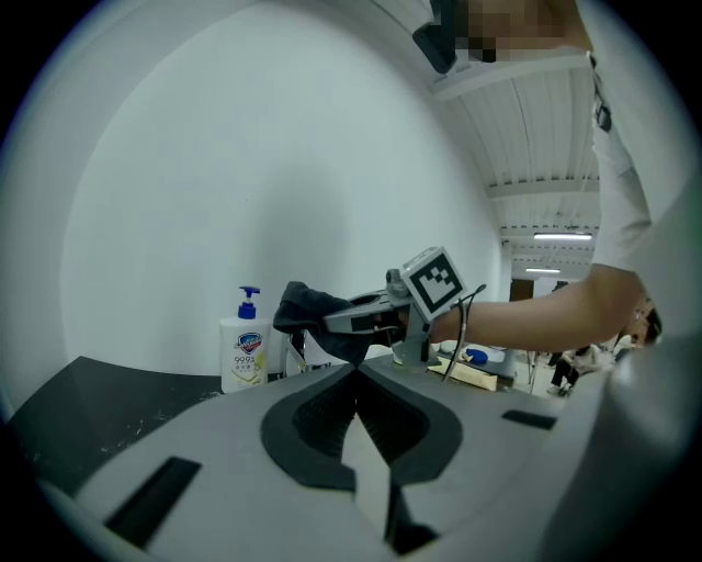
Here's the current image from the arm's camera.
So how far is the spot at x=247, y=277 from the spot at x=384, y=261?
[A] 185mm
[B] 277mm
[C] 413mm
C
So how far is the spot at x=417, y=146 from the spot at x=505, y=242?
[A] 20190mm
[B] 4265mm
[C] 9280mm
B
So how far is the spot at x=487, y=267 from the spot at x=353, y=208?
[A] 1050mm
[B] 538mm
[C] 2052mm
C
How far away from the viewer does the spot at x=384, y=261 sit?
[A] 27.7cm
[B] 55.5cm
B
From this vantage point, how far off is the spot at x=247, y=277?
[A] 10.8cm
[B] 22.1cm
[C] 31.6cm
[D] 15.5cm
C
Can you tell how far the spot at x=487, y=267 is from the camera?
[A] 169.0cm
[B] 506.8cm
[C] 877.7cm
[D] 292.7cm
A
